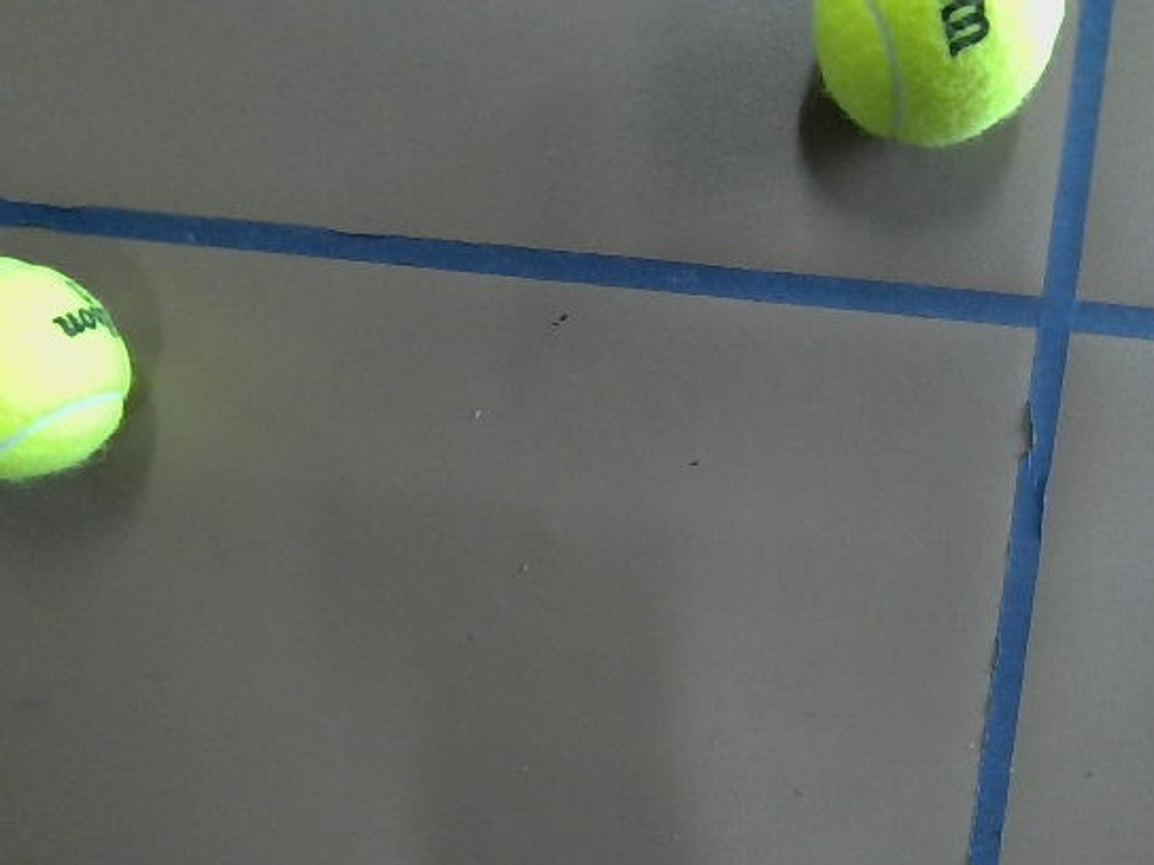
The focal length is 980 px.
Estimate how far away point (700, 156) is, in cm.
32.0
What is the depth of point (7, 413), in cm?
28.5
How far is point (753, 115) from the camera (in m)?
0.32
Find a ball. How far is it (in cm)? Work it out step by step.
Location: (925, 73)
Endpoints: (823, 73), (1042, 73)
Size in pixels = 1042 - 823 = 219 px
Physical size ≈ 5.9 cm
Distance = focal length · physical size / size in pixels = 980 · 5.9 / 219 = 26.4 cm
